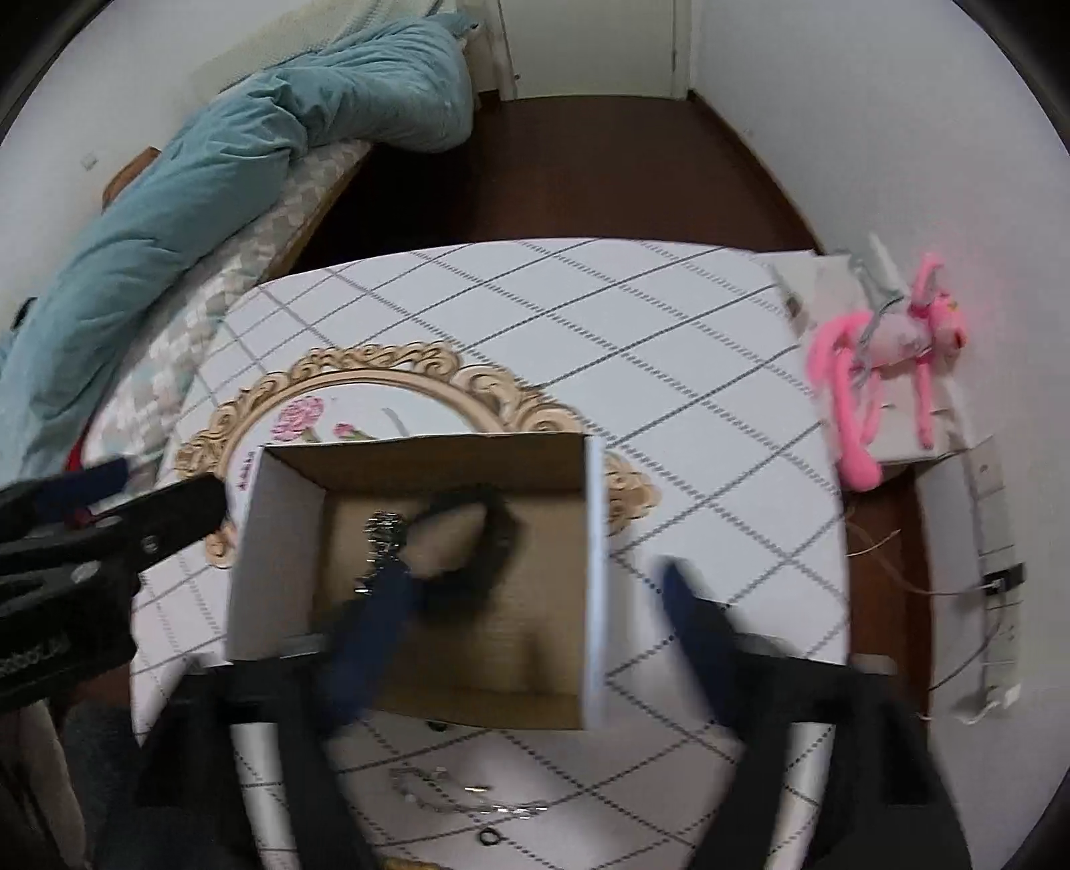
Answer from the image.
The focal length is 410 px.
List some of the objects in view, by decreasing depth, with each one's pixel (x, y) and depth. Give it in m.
- silver metal chain: [384, 530], 0.237 m
- black round band: [463, 590], 0.220 m
- open cardboard box: [532, 658], 0.201 m

